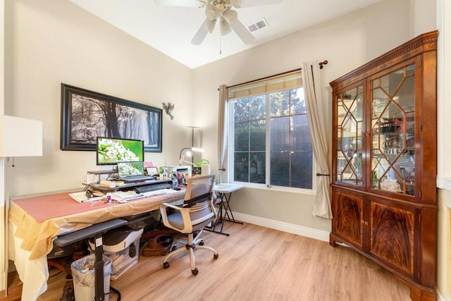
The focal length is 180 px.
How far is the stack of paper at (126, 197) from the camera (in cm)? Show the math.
Edges: (111, 197), (145, 195)
Physical size ≈ 35.4 cm
Size in pixels = √((145 - 111)² + (197 - 195)²) = 34 px
Distance = focal length · physical size / size in pixels = 180 · 35.4 / 34 = 187.4 cm
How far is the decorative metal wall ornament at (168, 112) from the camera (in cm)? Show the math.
Edges: (170, 102), (170, 119)
Physical size ≈ 31.6 cm
Size in pixels = 119 - 102 = 17 px
Distance = focal length · physical size / size in pixels = 180 · 31.6 / 17 = 334.6 cm
